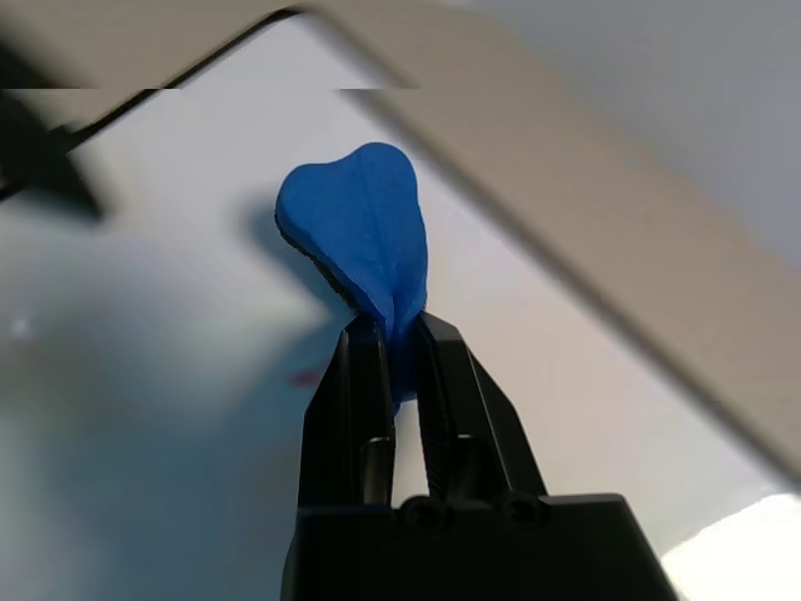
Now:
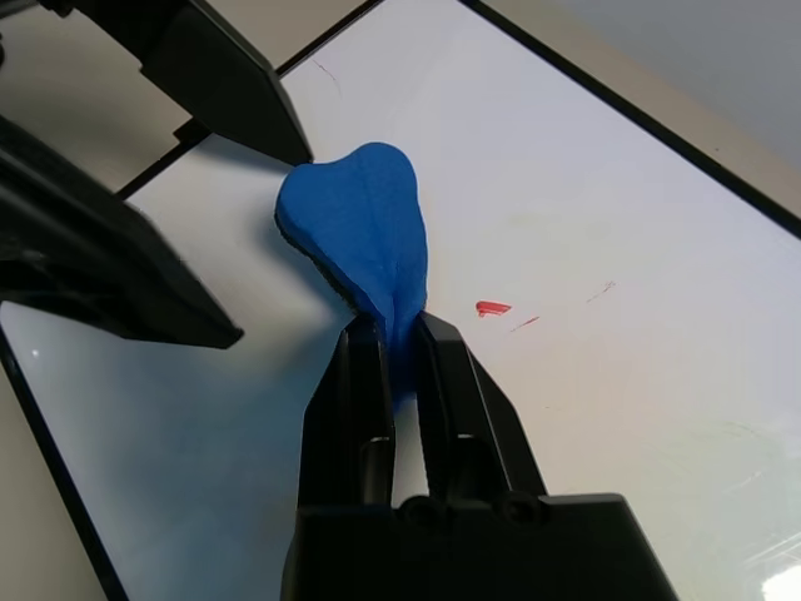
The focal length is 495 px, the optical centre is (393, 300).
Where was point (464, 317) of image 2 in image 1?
hidden
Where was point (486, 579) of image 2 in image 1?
on the gripper
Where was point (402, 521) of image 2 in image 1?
on the gripper
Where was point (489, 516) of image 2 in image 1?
on the gripper
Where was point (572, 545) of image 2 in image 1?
on the gripper
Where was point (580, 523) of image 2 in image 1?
on the gripper
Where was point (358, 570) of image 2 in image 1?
on the gripper
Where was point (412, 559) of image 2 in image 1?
on the gripper
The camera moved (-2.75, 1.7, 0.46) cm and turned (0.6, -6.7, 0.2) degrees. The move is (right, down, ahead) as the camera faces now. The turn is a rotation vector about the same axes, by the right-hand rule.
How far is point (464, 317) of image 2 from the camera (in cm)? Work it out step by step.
Match in image 1: hidden, so can't triangulate
Depth by eye ≈ 18.3 cm
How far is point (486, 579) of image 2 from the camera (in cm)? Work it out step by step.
Match in image 1: it moves with the camera, so can't triangulate
Depth by eye ≈ 6.2 cm
